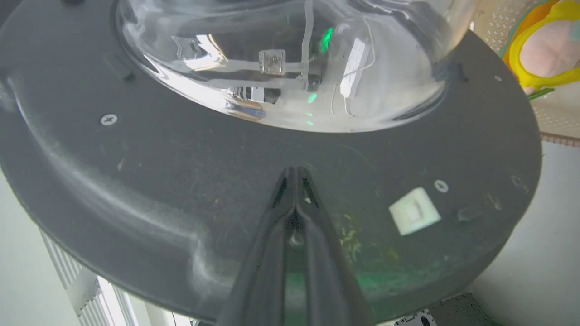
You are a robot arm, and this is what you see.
### What distance is the surface at 524,67 from the camera at?
[A] 1270 mm [B] 2596 mm [C] 621 mm [D] 304 mm
[D]

### Give me the range from the camera to the surface at 514,42.
[A] 970 mm [B] 335 mm [C] 197 mm [D] 570 mm
[B]

### For this photo, is the surface at 536,221 or the surface at 498,270 closer to the camera?
[A] the surface at 498,270 [B] the surface at 536,221
[B]

